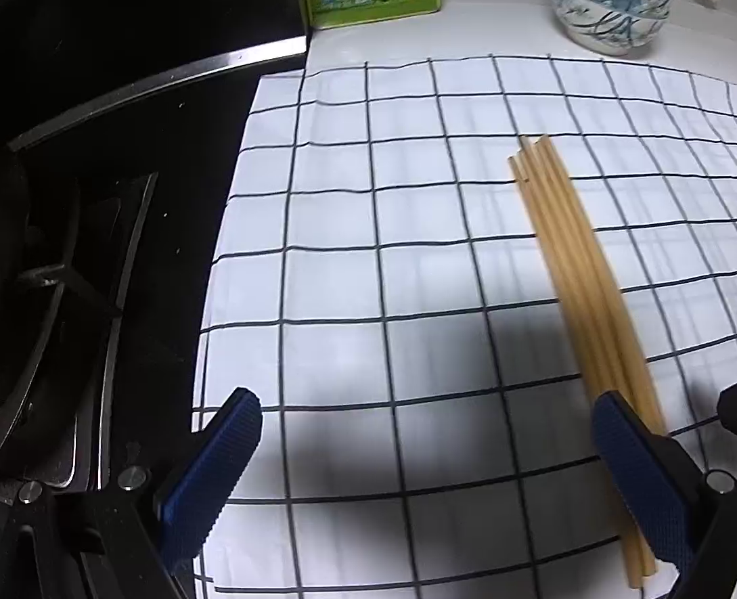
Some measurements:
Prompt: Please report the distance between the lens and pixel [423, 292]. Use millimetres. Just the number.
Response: 197

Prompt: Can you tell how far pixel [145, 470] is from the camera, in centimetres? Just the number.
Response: 7.5

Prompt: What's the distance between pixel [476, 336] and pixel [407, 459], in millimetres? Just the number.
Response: 64

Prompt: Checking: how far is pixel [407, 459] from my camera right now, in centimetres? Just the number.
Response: 16.3

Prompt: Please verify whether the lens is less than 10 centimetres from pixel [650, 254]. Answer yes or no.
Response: no

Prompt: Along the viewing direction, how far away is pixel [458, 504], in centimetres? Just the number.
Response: 15.2

